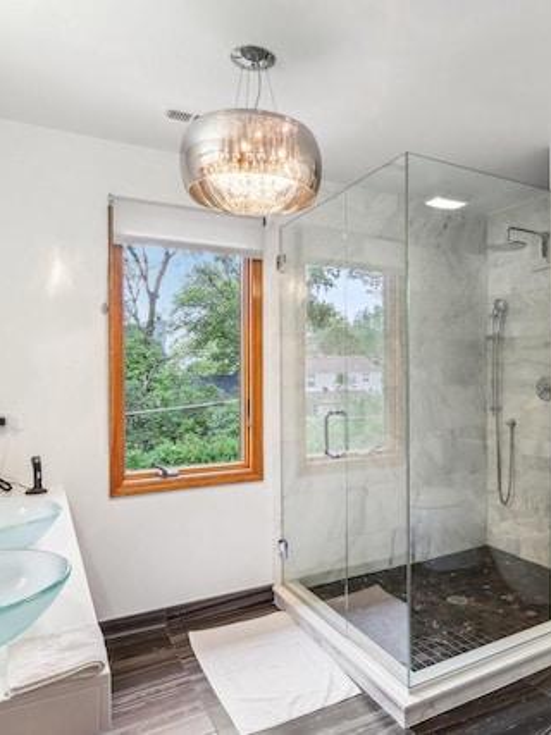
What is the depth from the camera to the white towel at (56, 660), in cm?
102.2
